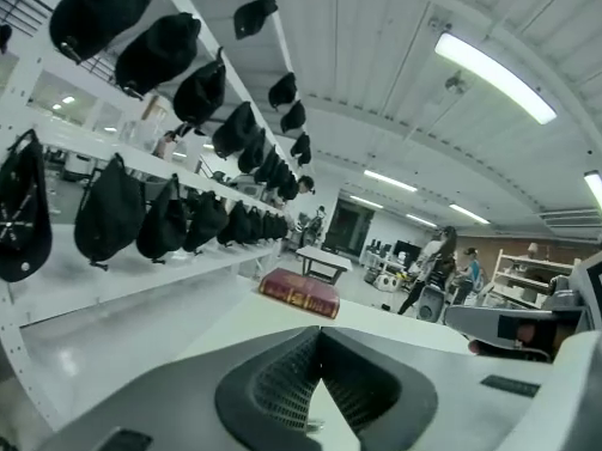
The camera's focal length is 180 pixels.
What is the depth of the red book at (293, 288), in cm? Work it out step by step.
Physical size: about 21.2 cm
Edge pixels: (264, 279), (339, 303)
Size in pixels = sqrt((339 - 264)^2 + (303 - 279)^2) = 79 px
Distance = focal length * physical size / size in pixels = 180 * 21.2 / 79 = 48.3 cm
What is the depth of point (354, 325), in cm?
46.2
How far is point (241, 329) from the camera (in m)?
0.294
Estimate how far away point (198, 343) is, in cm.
21.8
